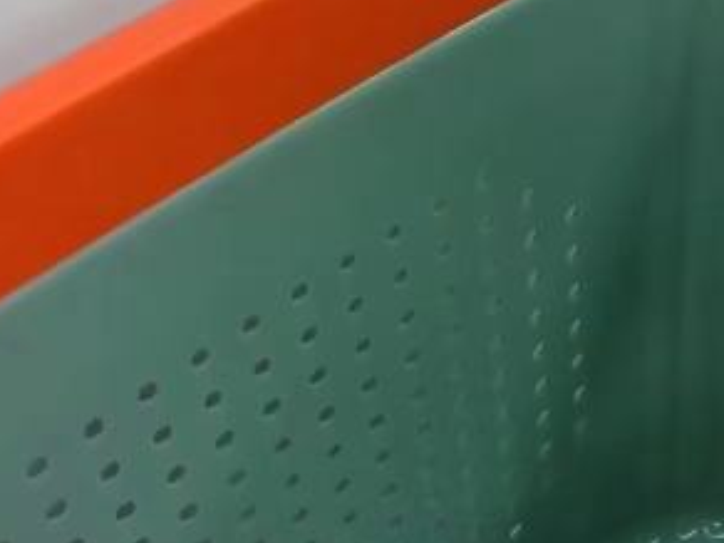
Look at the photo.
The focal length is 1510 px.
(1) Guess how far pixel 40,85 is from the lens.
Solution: I'd estimate 20.6 cm.
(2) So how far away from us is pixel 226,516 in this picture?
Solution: About 26.2 cm from the camera.
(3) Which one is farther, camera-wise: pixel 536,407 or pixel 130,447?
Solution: Pixel 536,407, it's more distant.
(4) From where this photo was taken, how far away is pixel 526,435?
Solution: 31.5 cm, roughly.
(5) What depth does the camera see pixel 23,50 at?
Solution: That's 23.6 cm.
